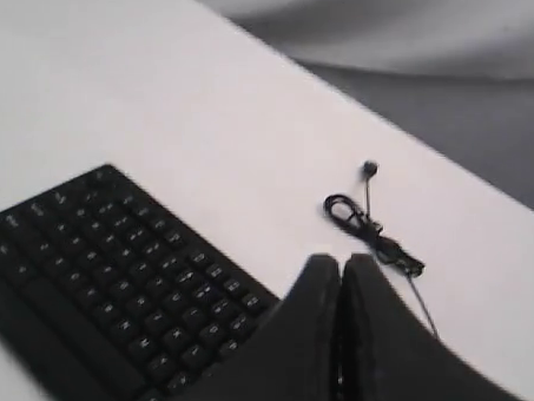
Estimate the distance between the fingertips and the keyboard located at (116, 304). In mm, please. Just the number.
327
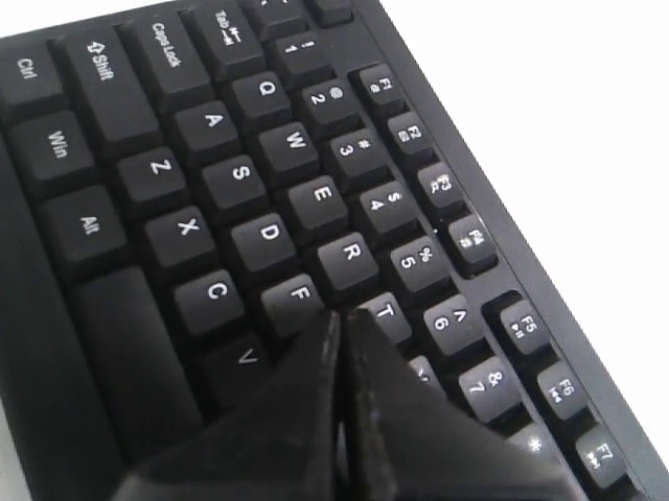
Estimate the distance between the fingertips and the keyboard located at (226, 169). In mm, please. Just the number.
63
